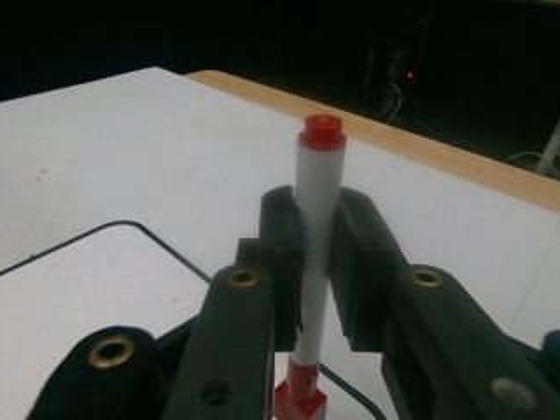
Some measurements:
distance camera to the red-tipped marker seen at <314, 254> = 95 millimeters
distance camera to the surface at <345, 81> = 1508 millimeters
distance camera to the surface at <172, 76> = 512 millimeters
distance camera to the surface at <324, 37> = 1373 millimeters
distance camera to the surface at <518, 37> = 1338 millimeters
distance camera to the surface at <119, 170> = 307 millimeters
